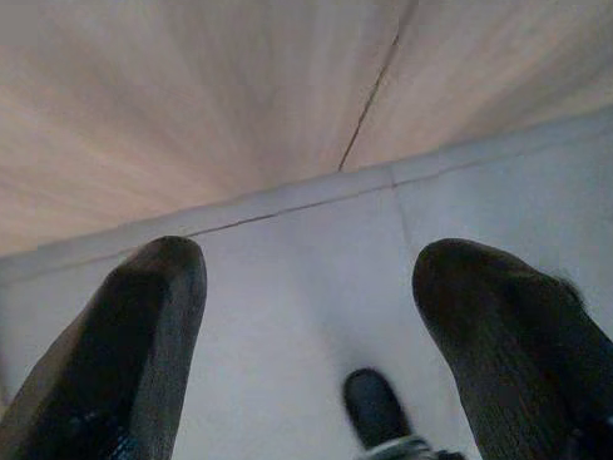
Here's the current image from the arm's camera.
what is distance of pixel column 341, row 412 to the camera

0.659 metres

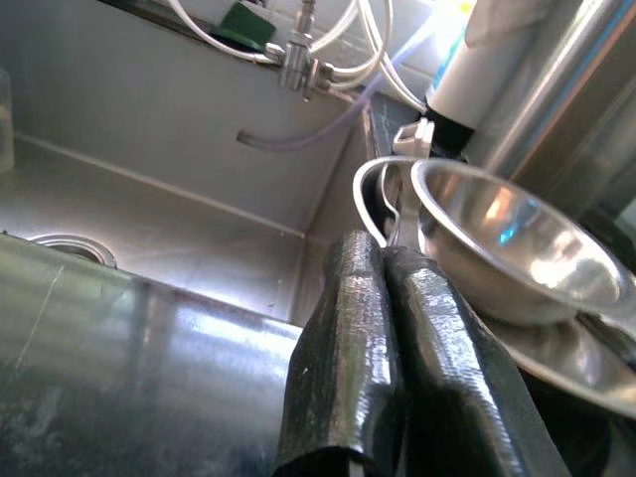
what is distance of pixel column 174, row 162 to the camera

0.584 metres

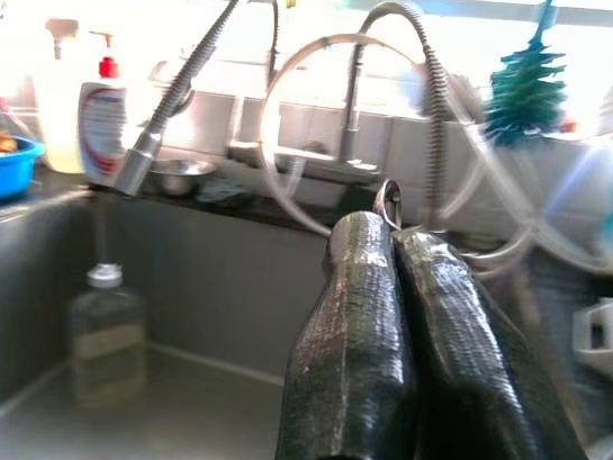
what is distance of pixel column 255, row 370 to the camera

0.615 metres

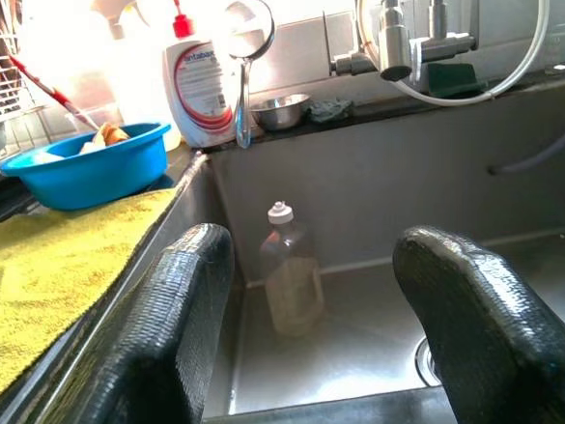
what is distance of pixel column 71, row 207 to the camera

0.376 metres

